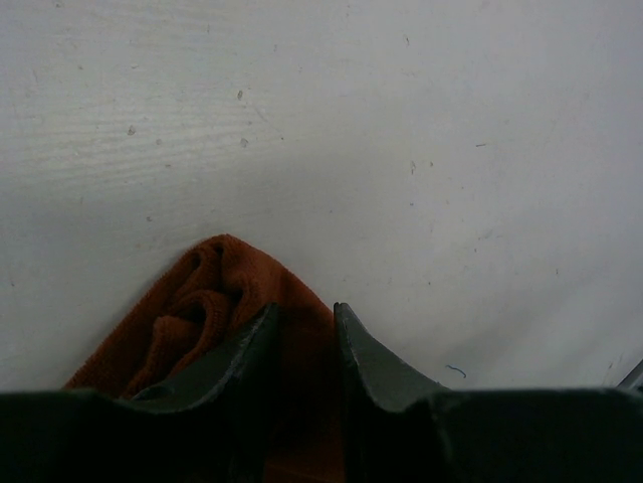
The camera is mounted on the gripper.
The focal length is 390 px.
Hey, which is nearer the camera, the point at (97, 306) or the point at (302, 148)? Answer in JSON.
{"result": "point at (97, 306)"}
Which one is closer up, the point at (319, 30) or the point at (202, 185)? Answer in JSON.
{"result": "point at (202, 185)"}
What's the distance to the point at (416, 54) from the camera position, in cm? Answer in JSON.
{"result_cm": 20.7}
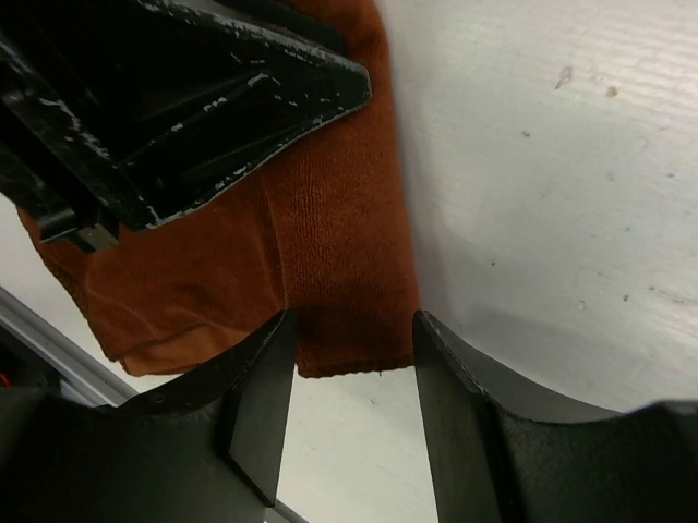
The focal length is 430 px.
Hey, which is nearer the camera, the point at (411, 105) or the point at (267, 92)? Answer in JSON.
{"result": "point at (267, 92)"}
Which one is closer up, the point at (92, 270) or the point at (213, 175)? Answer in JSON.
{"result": "point at (213, 175)"}
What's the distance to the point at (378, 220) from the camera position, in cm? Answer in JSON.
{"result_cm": 15.8}
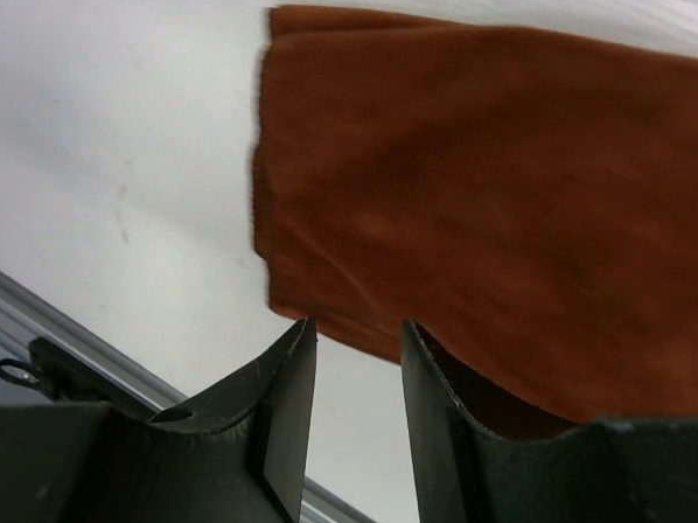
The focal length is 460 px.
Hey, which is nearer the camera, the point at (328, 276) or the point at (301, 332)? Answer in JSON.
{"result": "point at (301, 332)"}
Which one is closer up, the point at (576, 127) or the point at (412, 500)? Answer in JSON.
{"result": "point at (576, 127)"}
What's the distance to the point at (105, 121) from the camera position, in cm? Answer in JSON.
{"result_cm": 27.3}
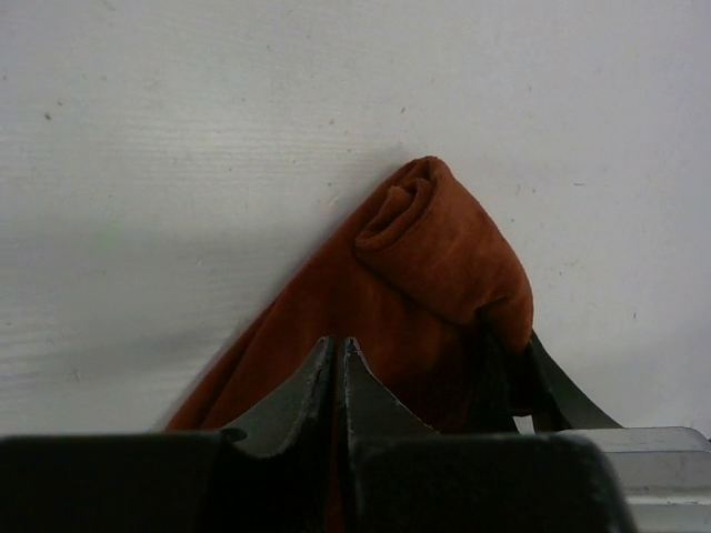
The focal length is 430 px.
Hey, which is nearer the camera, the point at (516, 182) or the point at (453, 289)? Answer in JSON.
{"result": "point at (453, 289)"}
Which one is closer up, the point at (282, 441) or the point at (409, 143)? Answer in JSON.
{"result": "point at (282, 441)"}
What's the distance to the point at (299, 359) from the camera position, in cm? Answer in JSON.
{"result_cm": 20.7}
